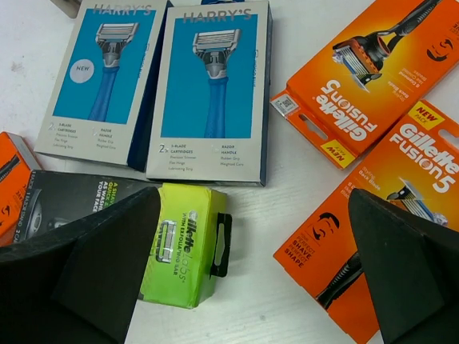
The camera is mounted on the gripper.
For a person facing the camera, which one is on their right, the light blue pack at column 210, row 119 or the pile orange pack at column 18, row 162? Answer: the pile orange pack
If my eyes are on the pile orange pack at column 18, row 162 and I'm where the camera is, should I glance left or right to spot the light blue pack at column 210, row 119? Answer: right
